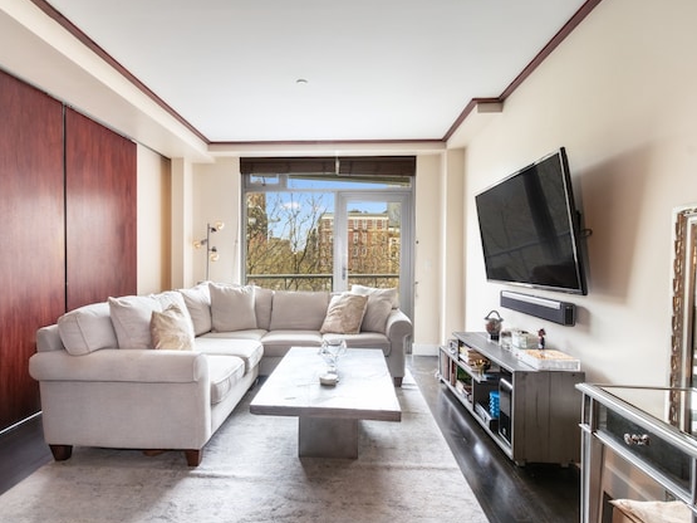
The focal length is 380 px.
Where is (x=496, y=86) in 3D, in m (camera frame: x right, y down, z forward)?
(1.19, -1.41, 3.09)

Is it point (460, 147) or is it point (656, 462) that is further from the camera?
point (460, 147)

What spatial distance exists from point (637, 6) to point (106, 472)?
11.6 ft

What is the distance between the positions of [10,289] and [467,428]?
3289mm

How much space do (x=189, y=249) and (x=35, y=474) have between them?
3023 millimetres

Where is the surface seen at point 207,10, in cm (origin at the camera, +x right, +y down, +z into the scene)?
(-80, -142, 210)

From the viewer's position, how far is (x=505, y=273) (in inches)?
115

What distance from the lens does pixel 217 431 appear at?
2.49 metres

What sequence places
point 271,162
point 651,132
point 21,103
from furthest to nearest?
1. point 271,162
2. point 21,103
3. point 651,132

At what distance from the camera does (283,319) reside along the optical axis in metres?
3.91

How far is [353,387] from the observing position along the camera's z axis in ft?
7.08

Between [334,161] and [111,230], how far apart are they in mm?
2647

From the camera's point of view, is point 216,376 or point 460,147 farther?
point 460,147

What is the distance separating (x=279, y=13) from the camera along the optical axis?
2130 mm

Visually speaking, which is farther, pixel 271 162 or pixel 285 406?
pixel 271 162

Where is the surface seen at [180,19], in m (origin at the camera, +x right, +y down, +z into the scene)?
(-0.99, -1.41, 2.17)

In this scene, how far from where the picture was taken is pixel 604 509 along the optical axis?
4.84ft

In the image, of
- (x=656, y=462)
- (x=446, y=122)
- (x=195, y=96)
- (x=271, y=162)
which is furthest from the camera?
(x=271, y=162)

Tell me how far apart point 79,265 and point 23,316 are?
0.65m

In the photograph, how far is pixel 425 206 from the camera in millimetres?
4752

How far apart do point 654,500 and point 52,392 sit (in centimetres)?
289

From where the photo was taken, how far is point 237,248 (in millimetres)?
4837

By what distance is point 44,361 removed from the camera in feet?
6.66
